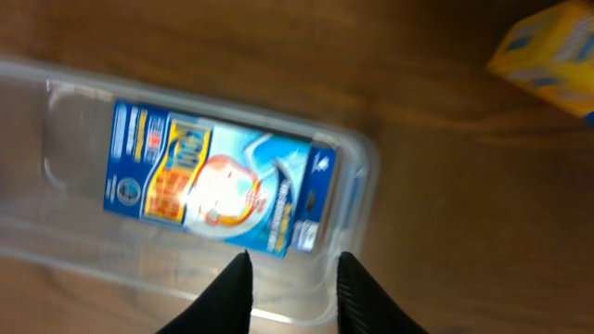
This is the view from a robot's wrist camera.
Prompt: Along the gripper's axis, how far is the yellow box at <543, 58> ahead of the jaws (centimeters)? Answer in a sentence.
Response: For the fingertips to be even with the yellow box at <543, 58>, the arm must advance 14.4 cm.

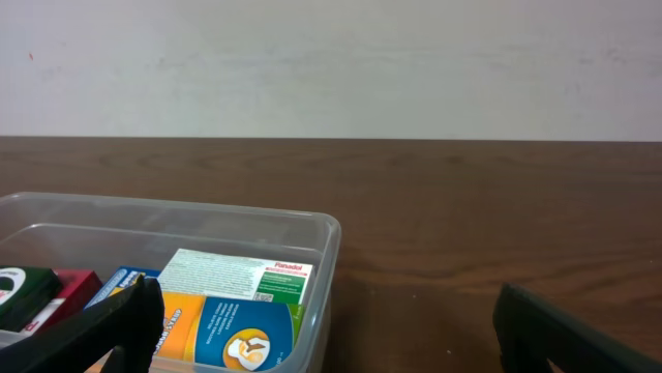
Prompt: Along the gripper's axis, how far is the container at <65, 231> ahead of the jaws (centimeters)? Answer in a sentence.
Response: For the fingertips to be even with the container at <65, 231>, the arm must advance 19.7 cm.

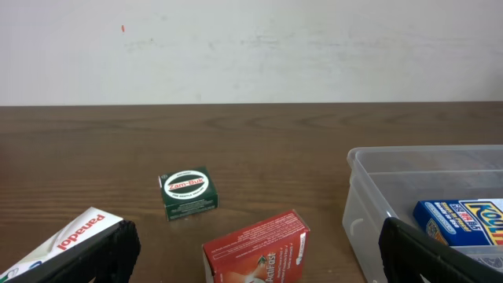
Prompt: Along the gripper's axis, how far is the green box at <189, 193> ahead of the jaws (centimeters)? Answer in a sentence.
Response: For the fingertips to be even with the green box at <189, 193>, the arm must advance 18.2 cm.

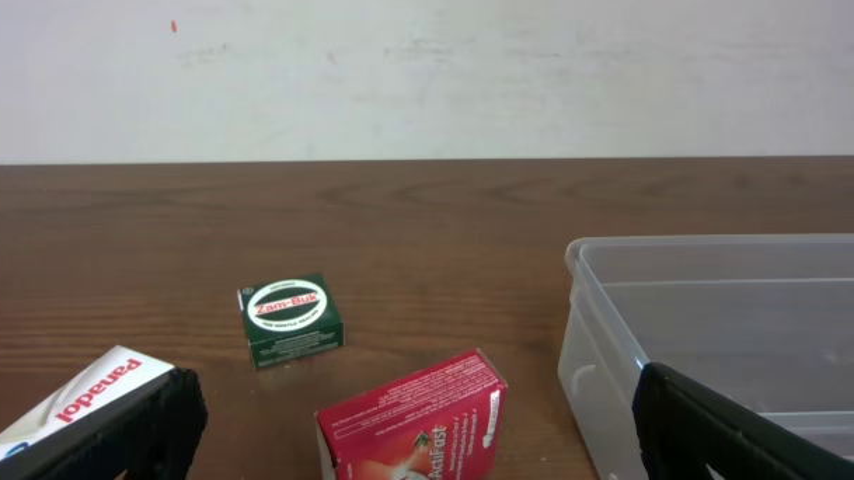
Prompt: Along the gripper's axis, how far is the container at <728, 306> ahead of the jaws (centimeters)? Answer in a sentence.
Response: For the fingertips to be even with the container at <728, 306>, the arm must advance 17.7 cm.

